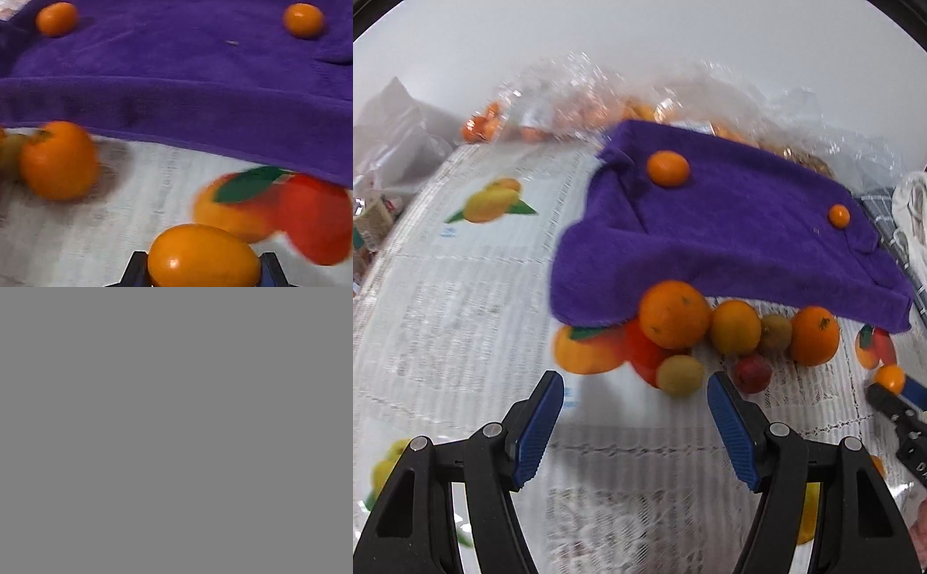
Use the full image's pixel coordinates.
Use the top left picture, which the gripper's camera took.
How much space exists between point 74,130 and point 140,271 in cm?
8.4

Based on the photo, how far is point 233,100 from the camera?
0.151 metres

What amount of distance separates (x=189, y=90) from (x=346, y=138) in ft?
0.270

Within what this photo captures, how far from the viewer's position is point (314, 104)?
139mm

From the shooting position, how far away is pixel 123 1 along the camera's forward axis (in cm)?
31.7

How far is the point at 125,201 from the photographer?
0.157m

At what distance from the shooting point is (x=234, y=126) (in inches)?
6.18

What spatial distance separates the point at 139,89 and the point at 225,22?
5.67 inches

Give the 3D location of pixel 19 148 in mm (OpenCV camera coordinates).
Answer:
(-89, 1, 161)

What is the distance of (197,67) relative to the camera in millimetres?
218

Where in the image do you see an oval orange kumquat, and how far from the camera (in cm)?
(204,265), 9.6 cm

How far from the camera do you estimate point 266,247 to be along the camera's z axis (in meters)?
0.132

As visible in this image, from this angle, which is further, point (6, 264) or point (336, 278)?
point (6, 264)

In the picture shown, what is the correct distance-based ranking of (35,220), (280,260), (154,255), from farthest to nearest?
1. (35,220)
2. (280,260)
3. (154,255)

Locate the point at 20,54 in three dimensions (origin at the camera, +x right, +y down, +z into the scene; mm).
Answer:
(-155, -91, 272)

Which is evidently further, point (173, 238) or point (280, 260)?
point (280, 260)

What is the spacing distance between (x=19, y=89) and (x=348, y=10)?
263mm

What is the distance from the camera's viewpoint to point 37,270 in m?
0.135
